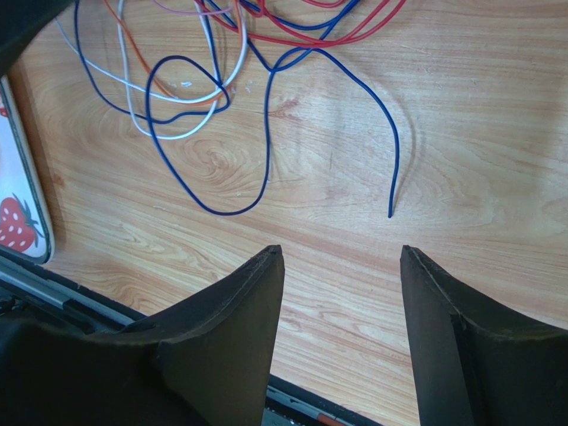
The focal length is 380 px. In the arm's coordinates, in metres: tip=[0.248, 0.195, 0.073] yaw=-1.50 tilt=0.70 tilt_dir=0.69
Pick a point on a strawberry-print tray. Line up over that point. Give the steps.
Strawberry-print tray: pixel (8, 216)
Going straight down, the gripper lands at: (393, 209)
Gap right in the image ≈ -0.428 m
Gap up in the image ≈ -0.067 m
Image right, in the arm's axes = (cos(yaw), sin(yaw)) = (cos(-1.50), sin(-1.50)) = (0.071, -0.997)
Image up, in the arm's axes = (-sin(yaw), cos(yaw)) = (0.997, 0.071)
Move = gap right × image right + gap up × image up = -0.428 × (0.071, -0.997) + (-0.067) × (0.997, 0.071) = (-0.097, 0.422) m
Goal = tip + move = (0.248, 0.195) + (-0.097, 0.422) = (0.151, 0.617) m
Length of the move = √((-0.097)² + 0.422²) = 0.433 m
Lined up before moving (within 0.02 m)? 0.433 ≥ 0.02, so no
